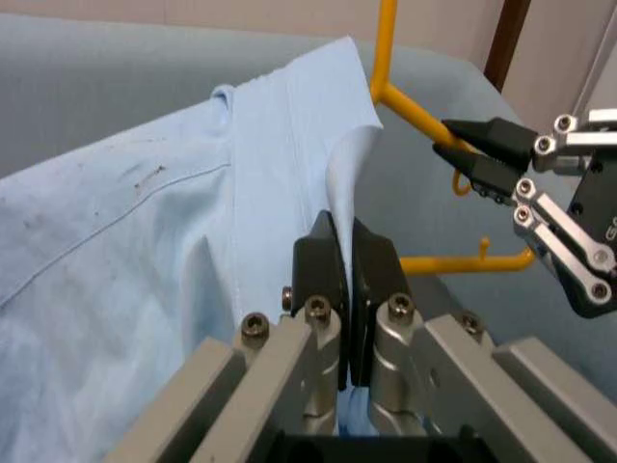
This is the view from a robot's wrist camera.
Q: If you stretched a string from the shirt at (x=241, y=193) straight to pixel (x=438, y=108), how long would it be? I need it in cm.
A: About 62.0 cm, straight-line.
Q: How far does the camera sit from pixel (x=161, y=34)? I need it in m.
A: 0.495 m, roughly.
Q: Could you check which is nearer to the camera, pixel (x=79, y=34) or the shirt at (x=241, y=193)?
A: Should be the shirt at (x=241, y=193).
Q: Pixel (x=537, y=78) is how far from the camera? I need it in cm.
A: The camera is 89.2 cm from pixel (x=537, y=78).
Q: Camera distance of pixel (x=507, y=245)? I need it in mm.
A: Estimated at 587 mm.
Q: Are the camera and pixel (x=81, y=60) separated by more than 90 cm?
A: No.
